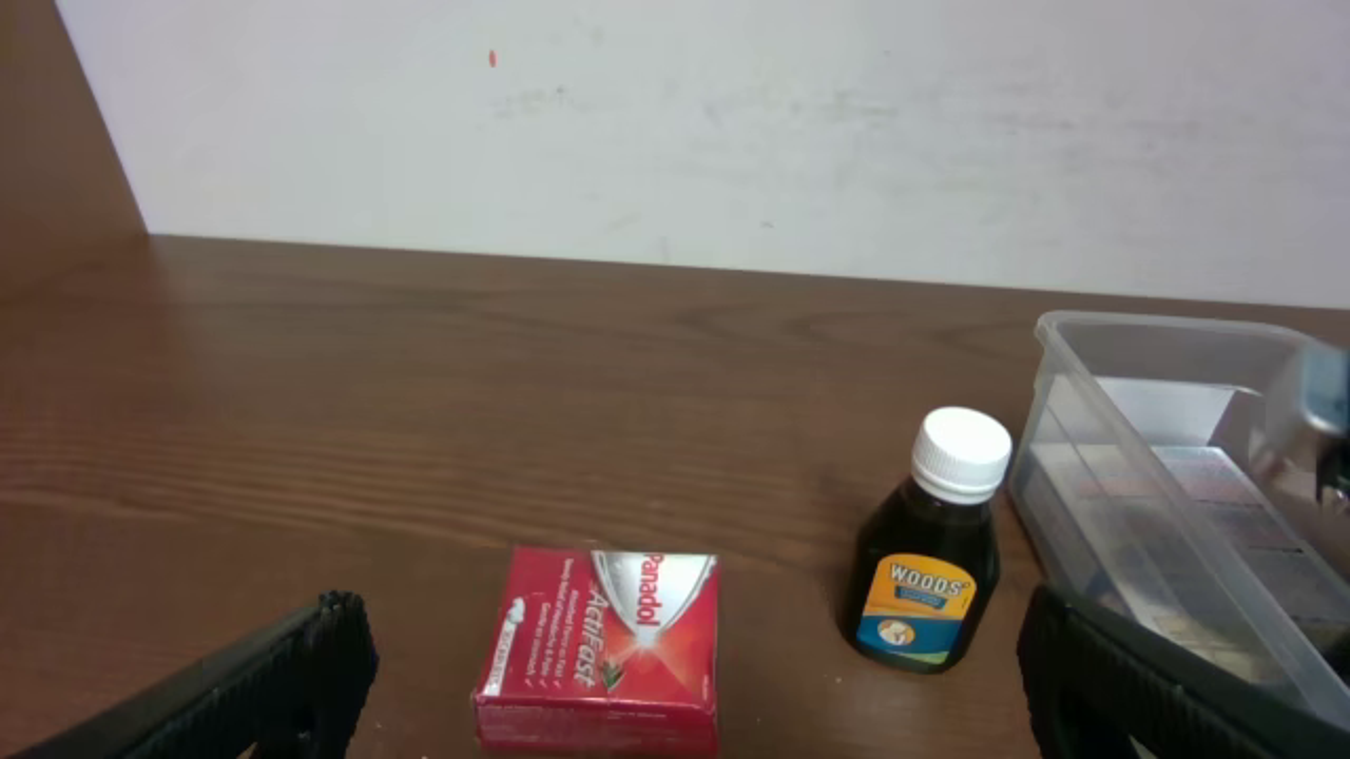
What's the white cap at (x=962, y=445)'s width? 2.9 centimeters
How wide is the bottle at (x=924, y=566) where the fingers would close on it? 4.8 centimeters
